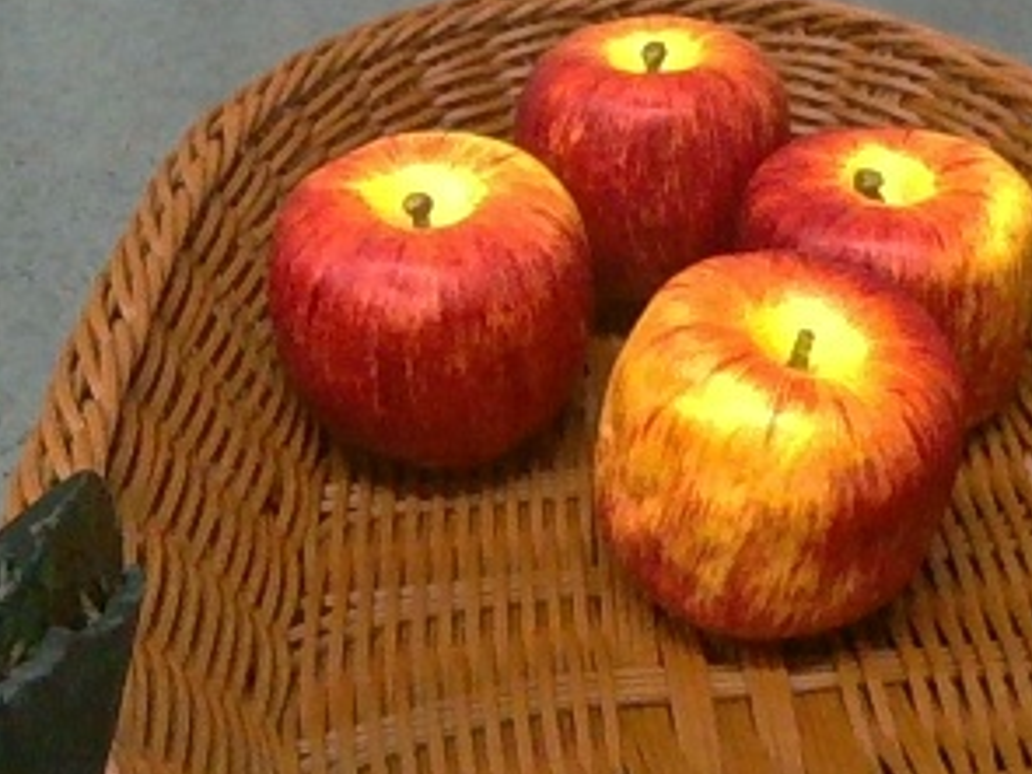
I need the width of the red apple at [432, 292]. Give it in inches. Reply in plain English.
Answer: I'd estimate 2.6 inches.
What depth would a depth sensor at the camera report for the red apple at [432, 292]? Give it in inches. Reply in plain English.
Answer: Approximately 10.9 inches.
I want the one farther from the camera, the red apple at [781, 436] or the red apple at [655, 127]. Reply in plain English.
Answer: The red apple at [655, 127], by depth.
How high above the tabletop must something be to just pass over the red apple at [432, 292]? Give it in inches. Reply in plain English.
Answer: It reaches 3.0 inches.
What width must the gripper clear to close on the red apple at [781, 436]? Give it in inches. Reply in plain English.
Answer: About 2.6 inches, judging by the image.
